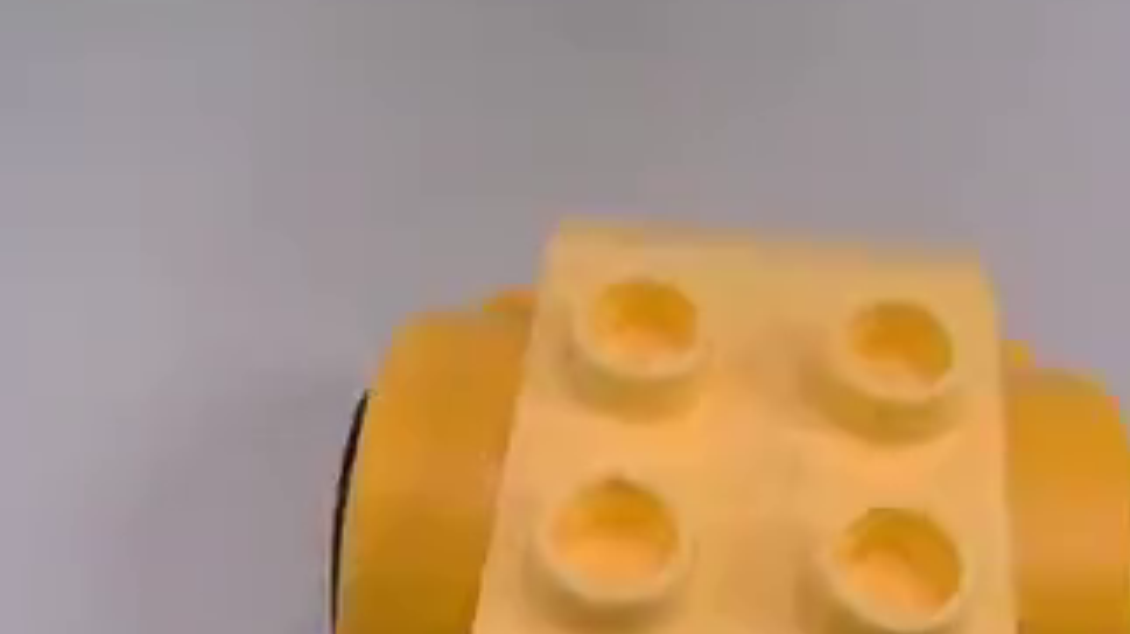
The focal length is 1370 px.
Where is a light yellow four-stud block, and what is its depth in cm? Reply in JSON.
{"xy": [750, 513], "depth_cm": 8.7}
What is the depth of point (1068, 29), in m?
0.177
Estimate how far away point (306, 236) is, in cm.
15.0
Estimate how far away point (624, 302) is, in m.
0.096
